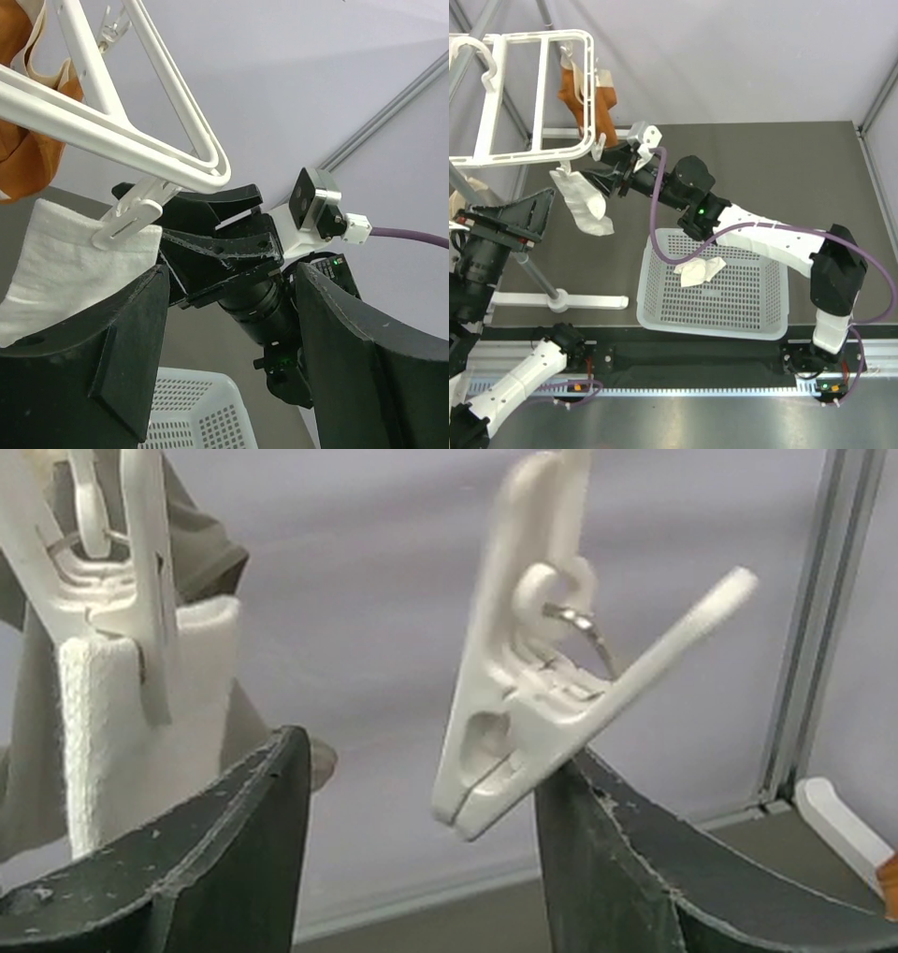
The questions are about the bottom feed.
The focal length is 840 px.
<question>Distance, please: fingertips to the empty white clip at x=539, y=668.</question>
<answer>I estimate 1.7 in.</answer>
